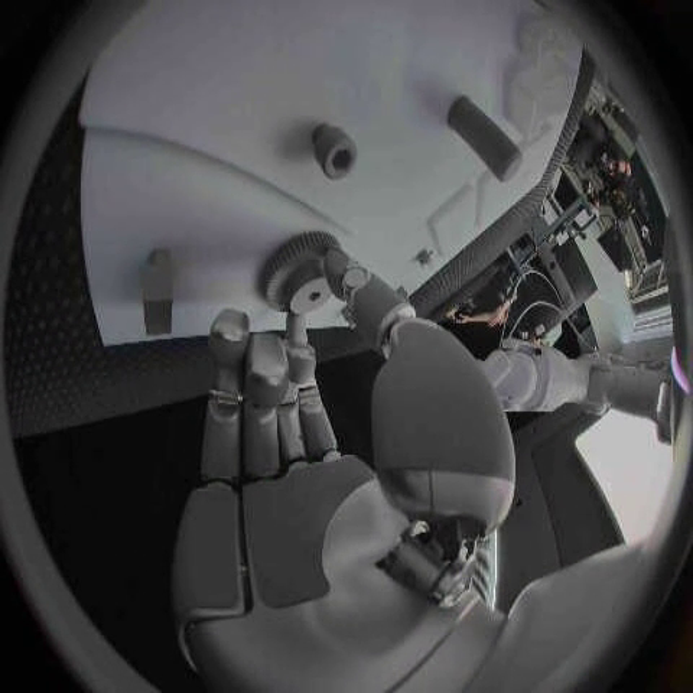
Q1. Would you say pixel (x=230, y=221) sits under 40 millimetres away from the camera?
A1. nope

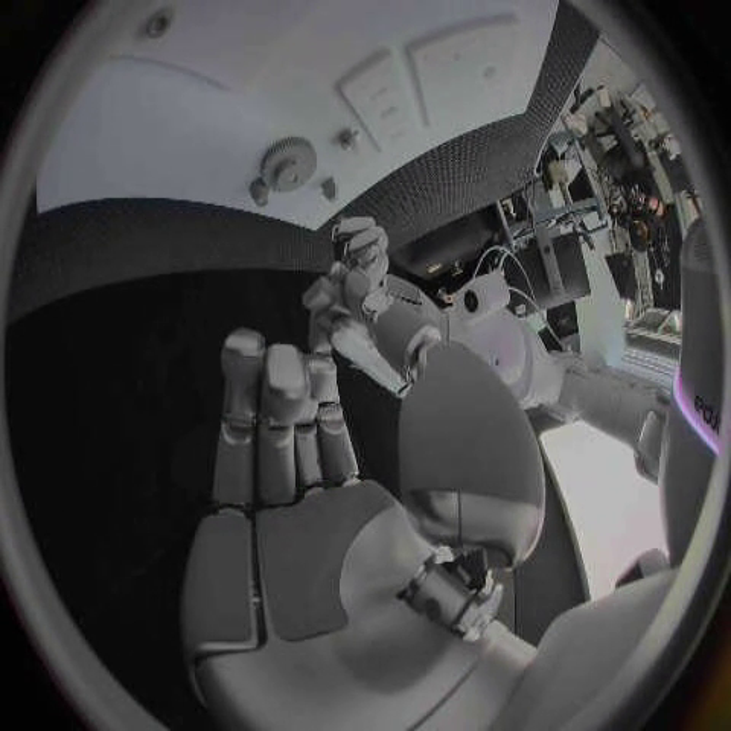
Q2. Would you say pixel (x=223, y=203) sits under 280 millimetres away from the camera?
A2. yep

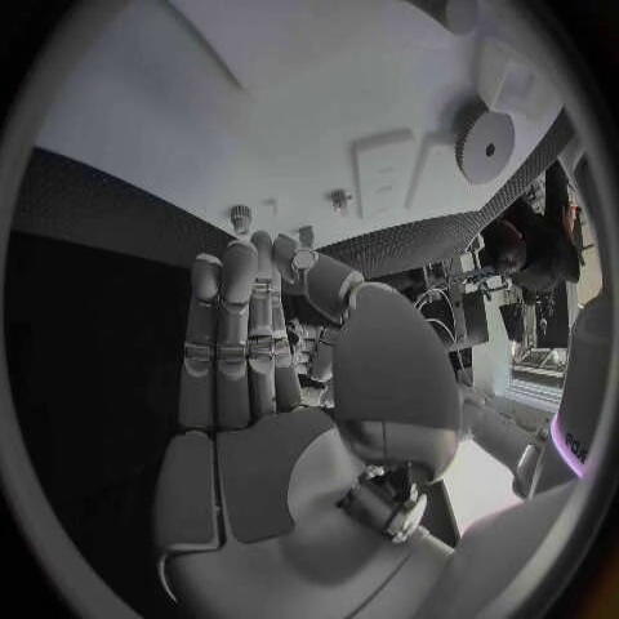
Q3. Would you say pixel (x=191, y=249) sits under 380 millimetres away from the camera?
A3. yep

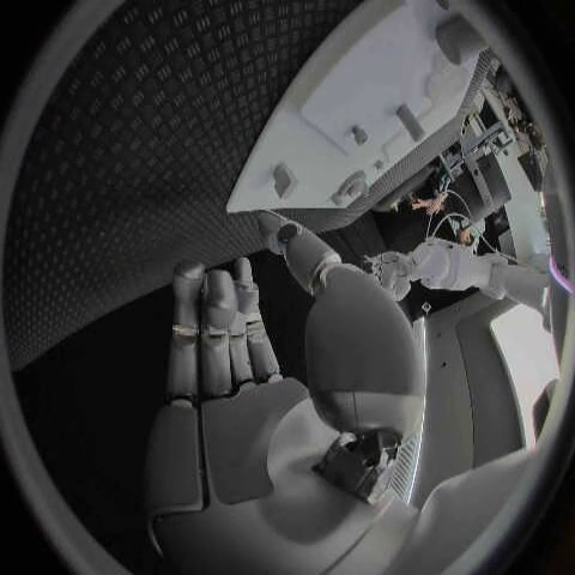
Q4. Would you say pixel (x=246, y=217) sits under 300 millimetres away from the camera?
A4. yep

